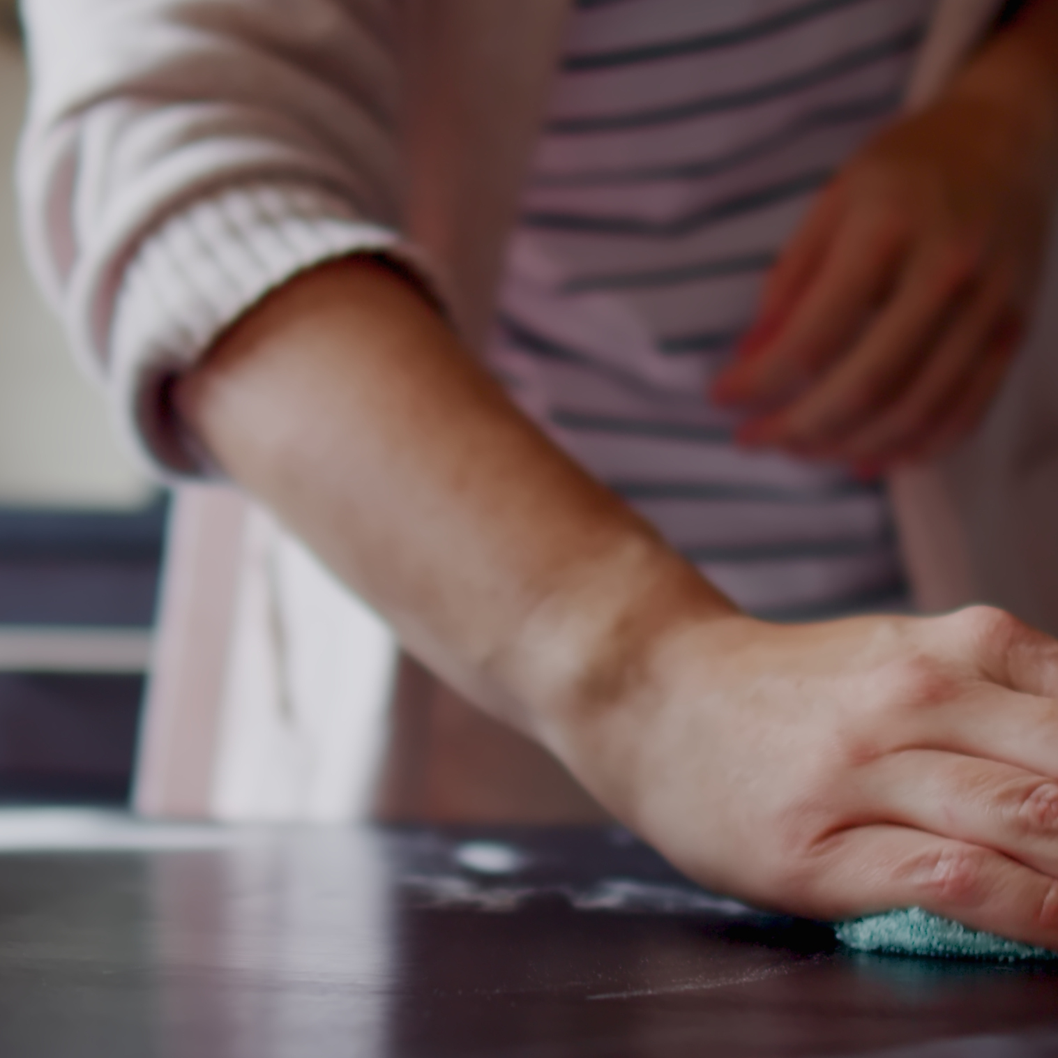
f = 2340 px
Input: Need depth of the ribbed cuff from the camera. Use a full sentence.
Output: From the look of it, the ribbed cuff is 0.657 metres from the camera.
